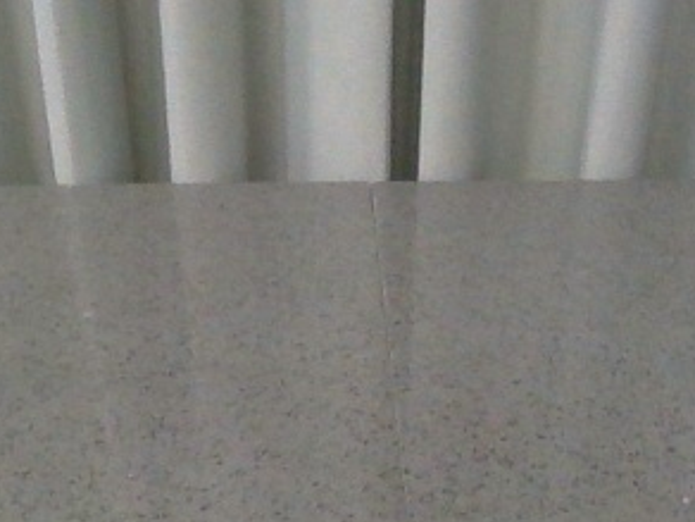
What's the range from the camera to pixel (53, 203), in cm?
=> About 61.4 cm.
What's the distance to pixel (462, 87) from the camera position, in cm?
=> Maybe 66.4 cm.
Which is at a greater distance from the camera, pixel (117, 344) or pixel (177, 444)?
=> Pixel (117, 344) is deeper.
Using depth, how far is pixel (60, 218) from pixel (410, 485), in cm?
=> That's roughly 33.0 cm.
Is pixel (410, 485) farther from the camera than pixel (60, 218), or is it the other way around?
=> I'd go with pixel (60, 218).
Distance of pixel (5, 406) from camera < 90 cm? (yes/no)
=> yes
